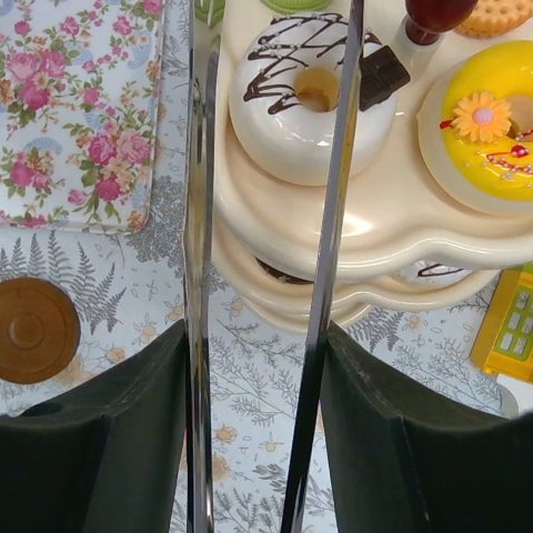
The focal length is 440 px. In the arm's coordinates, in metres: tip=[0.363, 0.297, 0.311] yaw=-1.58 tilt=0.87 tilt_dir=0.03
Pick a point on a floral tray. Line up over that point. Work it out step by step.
Floral tray: pixel (54, 78)
Spot straight below the gripper: (267, 300)
Error right in the image ≈ -0.219 m
Error up in the image ≈ 0.214 m
Image right, in the arm's axes = (cos(yaw), sin(yaw)) = (cos(-1.58), sin(-1.58)) = (-0.009, -1.000)
Image up, in the arm's axes = (-sin(yaw), cos(yaw)) = (1.000, -0.009)
Move = error right · image right + error up · image up = -0.219 · (-0.009, -1.000) + 0.214 · (1.000, -0.009) = (0.216, 0.217) m
Goal = tip + move = (0.363, 0.297) + (0.216, 0.217) = (0.579, 0.514) m
Length of the move = √(0.216² + 0.217²) = 0.306 m
Already lined up (within 0.02 m)? 0.306 ≥ 0.02, so no
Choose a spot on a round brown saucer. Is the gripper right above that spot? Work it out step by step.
Round brown saucer: pixel (26, 319)
Spot straight below the gripper: (267, 300)
Error right in the image ≈ -0.251 m
Error up in the image ≈ -0.030 m
Image right, in the arm's axes = (cos(yaw), sin(yaw)) = (cos(-1.58), sin(-1.58)) = (-0.009, -1.000)
Image up, in the arm's axes = (-sin(yaw), cos(yaw)) = (1.000, -0.009)
Move = error right · image right + error up · image up = -0.251 · (-0.009, -1.000) + (-0.030) · (1.000, -0.009) = (-0.028, 0.251) m
Goal = tip + move = (0.363, 0.297) + (-0.028, 0.251) = (0.335, 0.548) m
Length of the move = √((-0.028)² + 0.251²) = 0.253 m
Lined up (within 0.02 m)? 0.253 ≥ 0.02, so no
